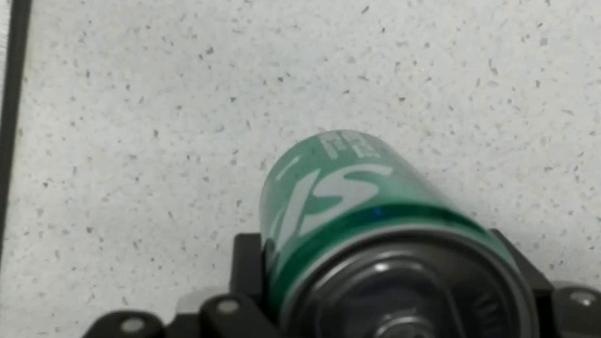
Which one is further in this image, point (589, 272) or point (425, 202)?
point (589, 272)

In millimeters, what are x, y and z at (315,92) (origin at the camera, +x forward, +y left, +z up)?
(255, -6, 32)

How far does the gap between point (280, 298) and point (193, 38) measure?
14.5 centimetres

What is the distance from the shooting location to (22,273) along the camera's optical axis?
268 millimetres

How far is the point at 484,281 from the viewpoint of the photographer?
132mm

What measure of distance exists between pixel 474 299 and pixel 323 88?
0.14m

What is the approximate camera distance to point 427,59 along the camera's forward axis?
0.26 m

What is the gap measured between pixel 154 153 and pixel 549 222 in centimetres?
17.6

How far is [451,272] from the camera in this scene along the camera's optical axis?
0.13m

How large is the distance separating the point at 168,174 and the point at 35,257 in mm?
74

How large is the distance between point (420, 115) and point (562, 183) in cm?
7.0

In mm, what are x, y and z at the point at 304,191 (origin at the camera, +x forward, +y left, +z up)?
(165, -1, -6)

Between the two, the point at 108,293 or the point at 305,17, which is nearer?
the point at 305,17

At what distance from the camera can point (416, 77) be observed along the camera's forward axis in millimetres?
257

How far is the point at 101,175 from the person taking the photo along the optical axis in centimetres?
25.8

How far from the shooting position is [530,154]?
0.878ft

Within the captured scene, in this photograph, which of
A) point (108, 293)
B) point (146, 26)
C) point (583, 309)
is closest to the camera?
point (583, 309)

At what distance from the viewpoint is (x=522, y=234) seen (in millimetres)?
277

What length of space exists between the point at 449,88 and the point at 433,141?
0.075ft

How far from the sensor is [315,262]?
0.430 feet

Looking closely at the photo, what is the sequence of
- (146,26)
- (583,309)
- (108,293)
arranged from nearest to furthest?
(583,309)
(146,26)
(108,293)

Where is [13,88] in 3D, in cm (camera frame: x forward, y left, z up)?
(24.7, 12.0, 3.4)

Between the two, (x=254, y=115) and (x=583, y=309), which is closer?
(x=583, y=309)
